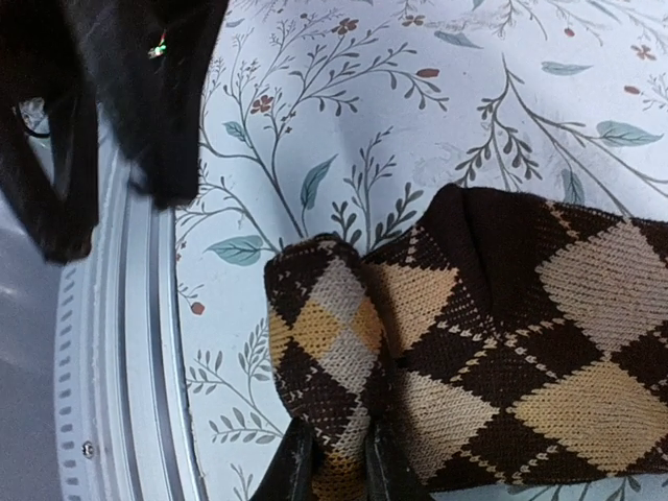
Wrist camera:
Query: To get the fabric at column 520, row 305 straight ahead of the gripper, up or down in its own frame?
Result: Go up.
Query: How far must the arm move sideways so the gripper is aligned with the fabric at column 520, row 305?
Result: About 46 mm to the right.
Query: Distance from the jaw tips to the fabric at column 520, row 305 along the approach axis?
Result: 5 mm more.
